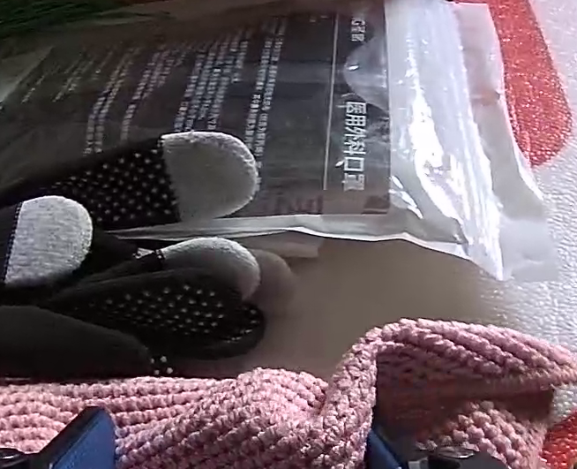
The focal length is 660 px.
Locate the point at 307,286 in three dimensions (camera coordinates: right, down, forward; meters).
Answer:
(0.006, 0.016, 0.203)

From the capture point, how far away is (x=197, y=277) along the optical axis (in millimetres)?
177

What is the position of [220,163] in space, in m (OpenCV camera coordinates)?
(-0.019, -0.020, 0.185)

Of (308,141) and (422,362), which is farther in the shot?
(308,141)

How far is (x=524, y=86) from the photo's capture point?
263 millimetres

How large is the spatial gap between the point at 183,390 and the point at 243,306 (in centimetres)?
4.6

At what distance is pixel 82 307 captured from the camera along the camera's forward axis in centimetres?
17.3

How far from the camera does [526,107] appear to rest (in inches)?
9.97

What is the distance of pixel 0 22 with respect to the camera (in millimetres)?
300

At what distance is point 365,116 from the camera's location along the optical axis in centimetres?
20.3

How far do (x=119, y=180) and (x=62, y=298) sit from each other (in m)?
0.039

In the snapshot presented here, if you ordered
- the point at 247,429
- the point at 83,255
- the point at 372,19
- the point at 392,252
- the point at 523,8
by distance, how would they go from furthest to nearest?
the point at 523,8
the point at 372,19
the point at 392,252
the point at 83,255
the point at 247,429

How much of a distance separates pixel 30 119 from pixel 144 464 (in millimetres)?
142

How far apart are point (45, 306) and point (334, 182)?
0.288 ft

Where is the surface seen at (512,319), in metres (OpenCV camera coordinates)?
(0.067, 0.024, 0.187)

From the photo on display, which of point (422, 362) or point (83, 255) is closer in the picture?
point (422, 362)

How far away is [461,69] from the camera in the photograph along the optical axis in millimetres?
240

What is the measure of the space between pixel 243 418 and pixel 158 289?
0.060 metres

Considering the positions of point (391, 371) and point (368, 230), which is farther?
point (368, 230)

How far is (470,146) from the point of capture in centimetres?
20.8

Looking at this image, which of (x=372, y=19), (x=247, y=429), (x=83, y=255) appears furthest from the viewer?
(x=372, y=19)

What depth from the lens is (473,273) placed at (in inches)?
7.88

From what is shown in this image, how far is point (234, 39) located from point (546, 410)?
173mm
